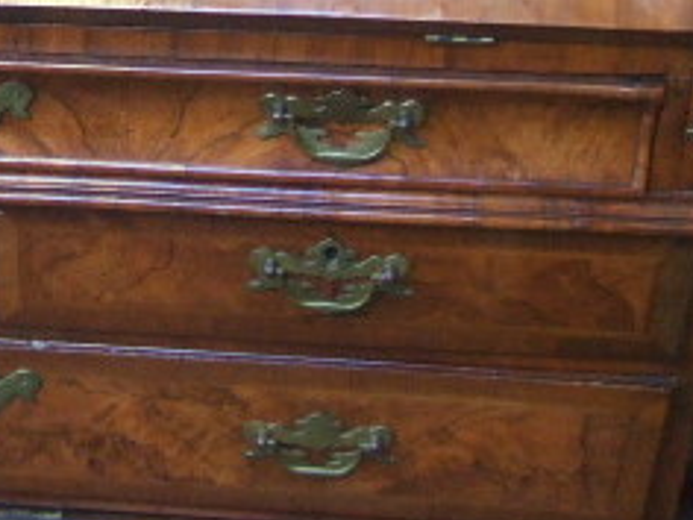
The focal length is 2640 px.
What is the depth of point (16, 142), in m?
1.584
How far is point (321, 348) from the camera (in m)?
1.649
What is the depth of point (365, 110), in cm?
154.1
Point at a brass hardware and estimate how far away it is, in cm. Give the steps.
Pixel: (330, 277)
Edge pixels: (254, 271), (406, 280)
Span in pixels = √((406 - 254)² + (280 - 271)²) = 152 px
True span ≈ 9.3 cm
Depth = focal length × true span / span in pixels = 2640 × 9.3 / 152 = 161.5 cm
